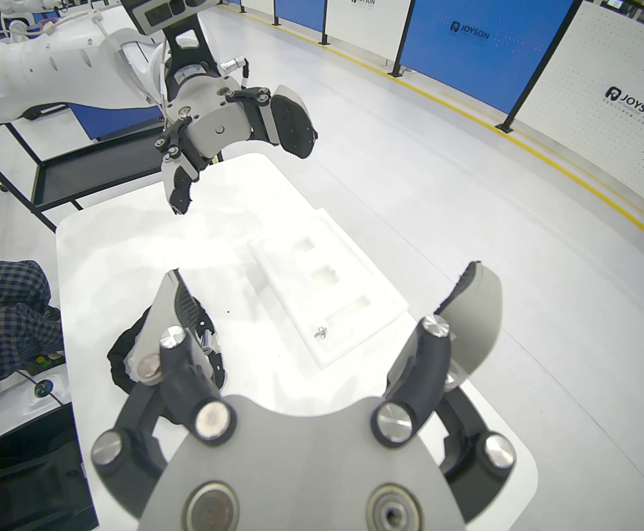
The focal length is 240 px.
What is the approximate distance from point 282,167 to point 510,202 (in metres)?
1.650

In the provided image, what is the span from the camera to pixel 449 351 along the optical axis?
0.245ft

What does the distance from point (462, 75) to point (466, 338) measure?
3214mm

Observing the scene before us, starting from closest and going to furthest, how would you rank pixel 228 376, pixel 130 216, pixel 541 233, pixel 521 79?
pixel 228 376, pixel 130 216, pixel 541 233, pixel 521 79

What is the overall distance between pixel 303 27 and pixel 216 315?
4730mm

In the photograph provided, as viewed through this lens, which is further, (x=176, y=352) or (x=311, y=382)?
(x=311, y=382)

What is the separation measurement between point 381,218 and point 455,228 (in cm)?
46.4

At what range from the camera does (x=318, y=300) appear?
46.8 centimetres

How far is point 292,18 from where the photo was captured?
343.0 centimetres

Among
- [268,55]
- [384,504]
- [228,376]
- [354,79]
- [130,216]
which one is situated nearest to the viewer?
[384,504]

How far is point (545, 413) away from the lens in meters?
0.895

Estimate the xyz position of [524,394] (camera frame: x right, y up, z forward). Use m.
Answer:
(0.903, -0.593, 0.939)

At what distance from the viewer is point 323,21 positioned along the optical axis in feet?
10.176

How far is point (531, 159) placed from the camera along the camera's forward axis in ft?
6.305

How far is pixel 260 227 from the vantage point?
1.967 ft

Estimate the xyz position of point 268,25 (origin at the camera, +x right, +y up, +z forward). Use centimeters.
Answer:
(-71.0, 379.9, 378.5)

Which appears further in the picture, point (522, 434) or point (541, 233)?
point (541, 233)

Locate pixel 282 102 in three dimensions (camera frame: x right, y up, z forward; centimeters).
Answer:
(-2.5, 12.5, 19.4)

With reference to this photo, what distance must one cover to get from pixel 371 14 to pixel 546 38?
1.873 m

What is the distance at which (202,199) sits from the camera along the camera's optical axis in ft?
2.118

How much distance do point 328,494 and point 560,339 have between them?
163.2cm

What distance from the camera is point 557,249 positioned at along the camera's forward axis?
1.382 m
